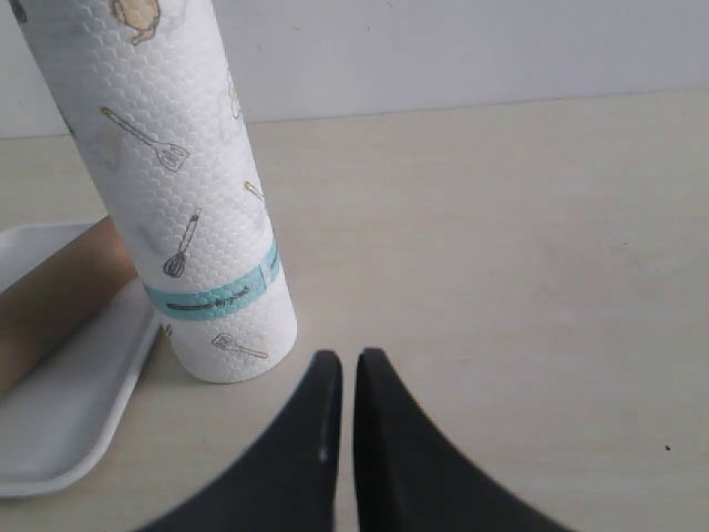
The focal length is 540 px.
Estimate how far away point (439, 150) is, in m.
0.576
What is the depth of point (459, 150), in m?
0.571
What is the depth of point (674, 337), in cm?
34.0
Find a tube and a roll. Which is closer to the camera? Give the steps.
Tube: pixel (54, 298), depth ≈ 37.4 cm
Roll: pixel (188, 190), depth ≈ 26.2 cm
Comparison: 26.2 < 37.4
Closer to the camera: roll
